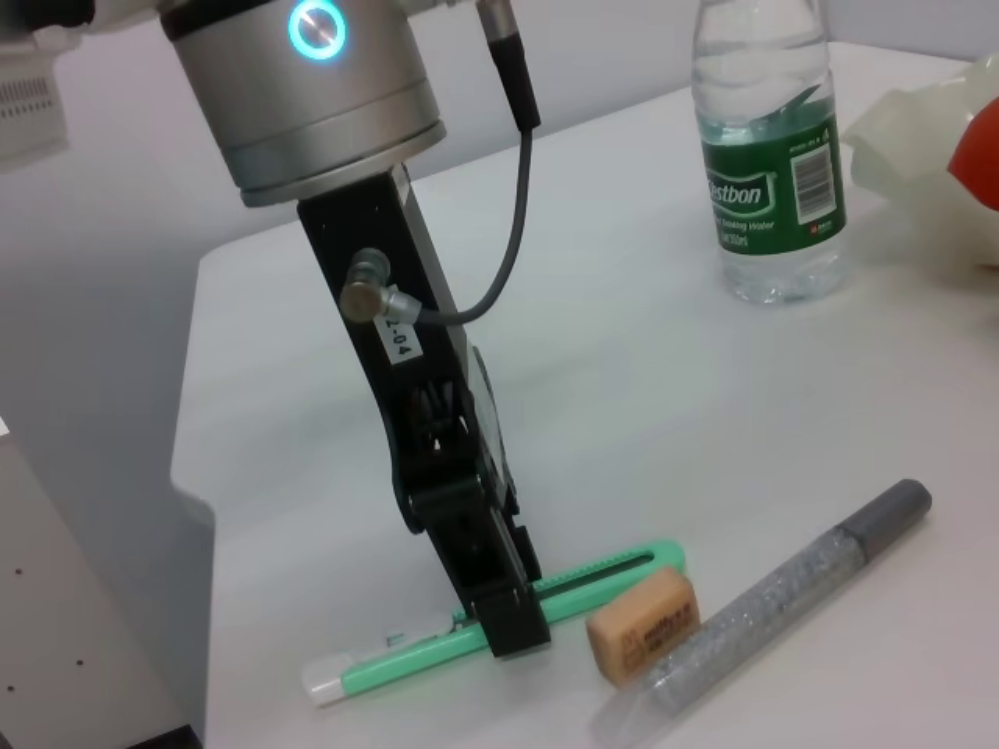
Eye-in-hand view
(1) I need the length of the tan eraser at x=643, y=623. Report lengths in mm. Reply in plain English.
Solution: Lengthwise, the tan eraser at x=643, y=623 comes in at around 34 mm.
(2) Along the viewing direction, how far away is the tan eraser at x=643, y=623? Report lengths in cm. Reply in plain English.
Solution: From where the picture was taken, the tan eraser at x=643, y=623 is about 26.8 cm away.
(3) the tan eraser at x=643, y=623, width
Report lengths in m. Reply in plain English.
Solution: To fit around the tan eraser at x=643, y=623, the fingers should spread 0.021 m.
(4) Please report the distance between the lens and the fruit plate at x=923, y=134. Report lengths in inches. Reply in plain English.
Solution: The fruit plate at x=923, y=134 sits 19.5 in from the camera.
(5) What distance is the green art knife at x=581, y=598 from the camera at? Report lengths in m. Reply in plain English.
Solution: Relative to the camera, the green art knife at x=581, y=598 sits at a depth of 0.306 m.
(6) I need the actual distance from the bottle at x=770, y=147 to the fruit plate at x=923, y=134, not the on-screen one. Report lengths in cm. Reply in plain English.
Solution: The distance from the bottle at x=770, y=147 to the fruit plate at x=923, y=134 is 13.2 cm.
